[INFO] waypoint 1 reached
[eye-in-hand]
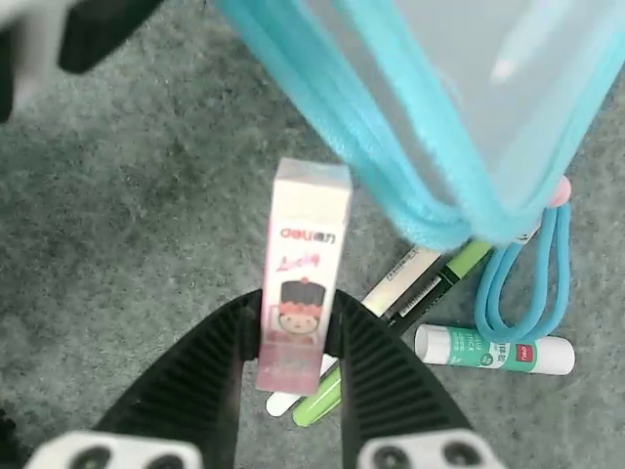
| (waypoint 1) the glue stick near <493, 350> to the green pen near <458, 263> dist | 5.0 centimetres |
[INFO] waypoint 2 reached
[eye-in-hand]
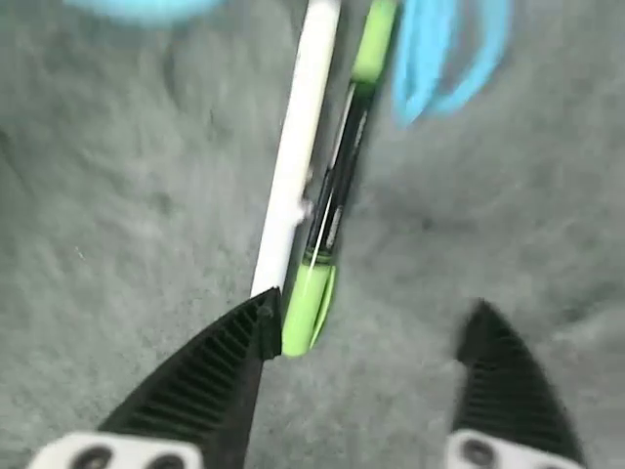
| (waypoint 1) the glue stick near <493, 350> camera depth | 23.0 centimetres |
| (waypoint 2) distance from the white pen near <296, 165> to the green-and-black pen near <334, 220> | 2.7 centimetres |
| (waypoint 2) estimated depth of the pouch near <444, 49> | 16.8 centimetres |
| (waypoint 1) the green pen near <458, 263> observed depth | 22.6 centimetres |
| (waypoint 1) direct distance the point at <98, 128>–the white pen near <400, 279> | 15.9 centimetres |
